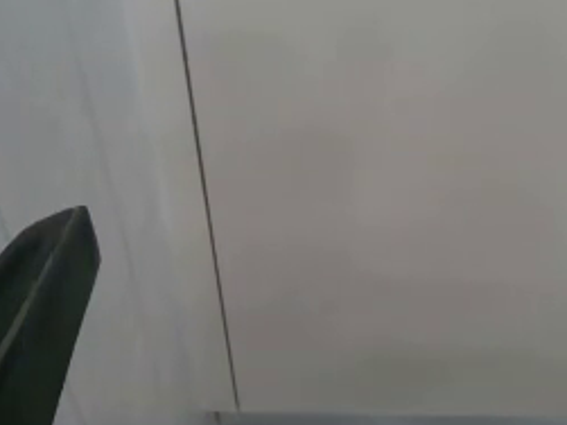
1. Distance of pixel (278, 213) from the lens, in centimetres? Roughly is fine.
54 centimetres
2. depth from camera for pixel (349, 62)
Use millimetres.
456 millimetres
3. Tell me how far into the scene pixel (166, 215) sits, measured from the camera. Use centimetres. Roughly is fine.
54 centimetres
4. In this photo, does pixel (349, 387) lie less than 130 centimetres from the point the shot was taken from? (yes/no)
yes
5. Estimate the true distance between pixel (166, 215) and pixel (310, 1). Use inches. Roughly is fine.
8 inches
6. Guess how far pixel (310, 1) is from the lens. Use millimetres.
431 millimetres
